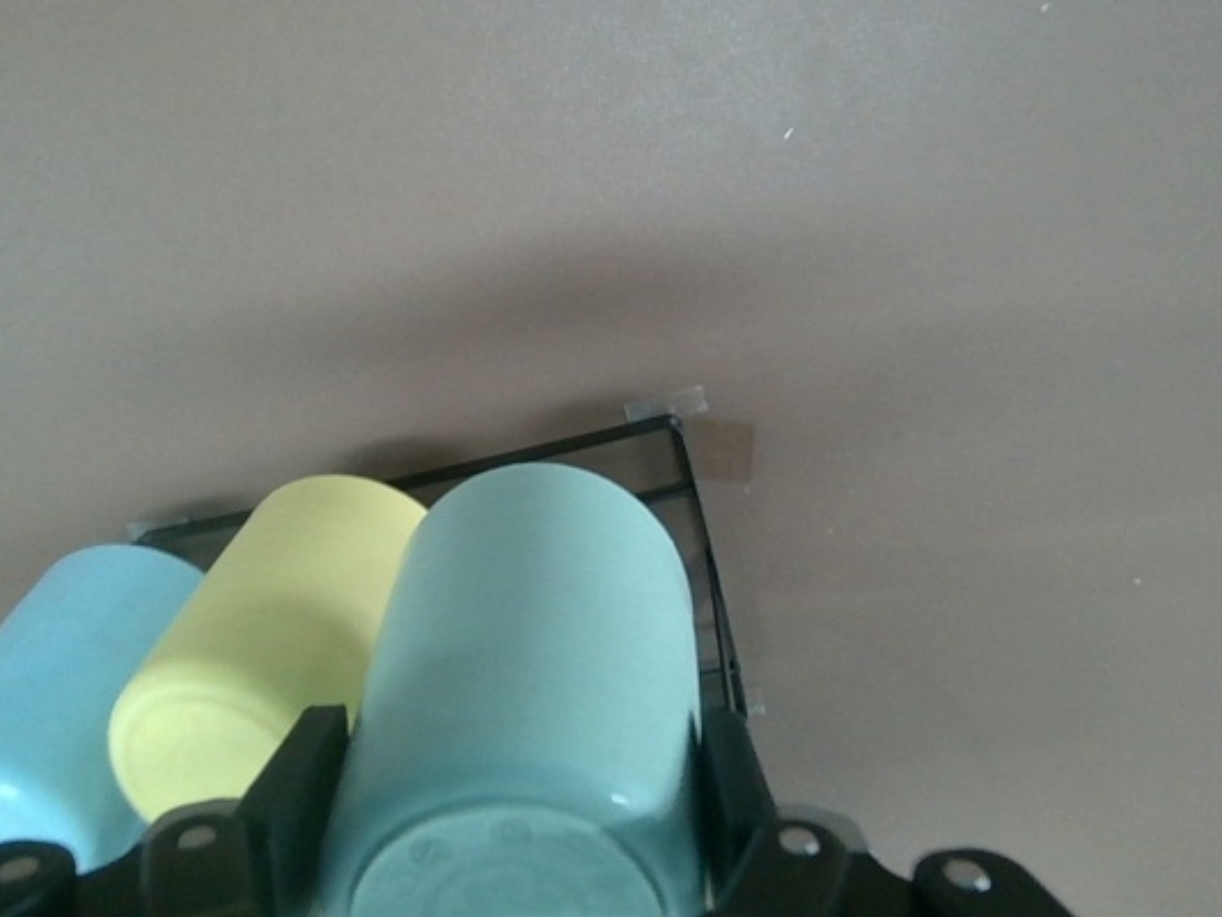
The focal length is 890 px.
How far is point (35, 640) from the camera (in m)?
0.239
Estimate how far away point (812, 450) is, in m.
0.335
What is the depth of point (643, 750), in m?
0.136
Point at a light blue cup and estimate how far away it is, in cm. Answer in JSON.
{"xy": [514, 826], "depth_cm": 12.3}
